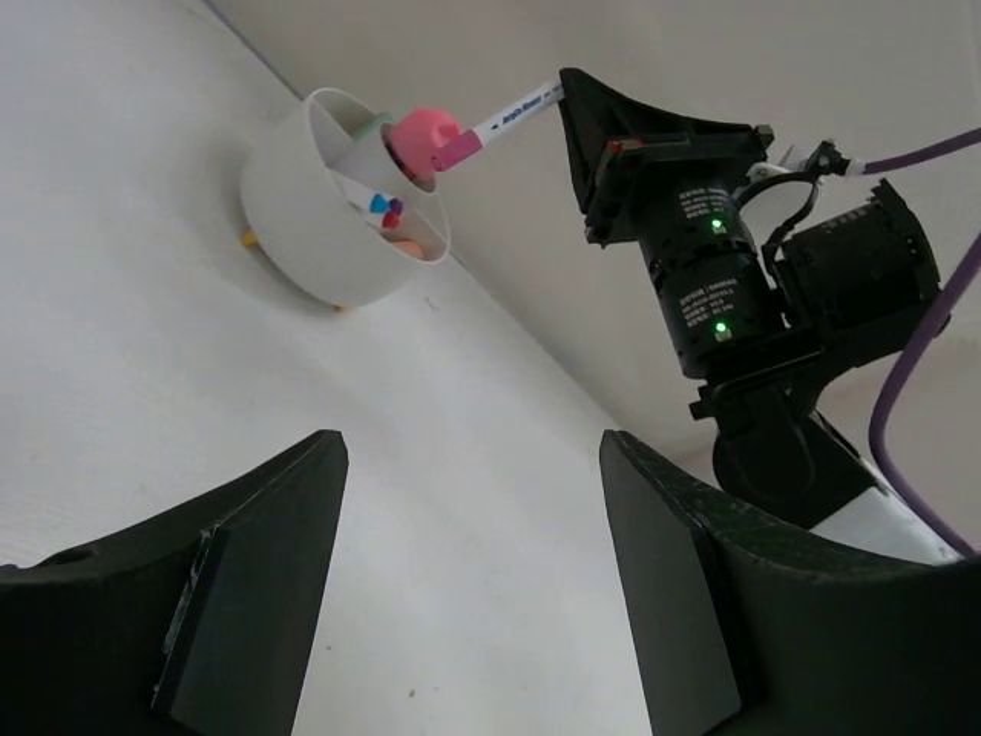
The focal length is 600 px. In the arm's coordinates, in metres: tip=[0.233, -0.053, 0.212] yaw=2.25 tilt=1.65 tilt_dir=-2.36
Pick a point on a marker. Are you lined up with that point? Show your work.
Marker: at (549, 92)
Where the gripper would land if lowered straight down: (64, 652)
Gap right in the picture ≈ 0.034 m
Gap up in the picture ≈ 0.291 m
Picture right, in the arm's axes = (cos(yaw), sin(yaw)) = (cos(2.25), sin(2.25)) = (-0.628, 0.778)
Picture up, in the arm's axes = (-sin(yaw), cos(yaw)) = (-0.778, -0.628)
Move = gap right * picture right + gap up * picture up = 0.034 * (-0.628, 0.778) + 0.291 * (-0.778, -0.628) = (-0.248, -0.156) m
New position = tip + move = (0.233, -0.053) + (-0.248, -0.156) = (-0.015, -0.209) m
Length of the move = sqrt((-0.248)^2 + (-0.156)^2) = 0.293 m
Lined up (within 0.02 m)? 0.293 >= 0.02, so no
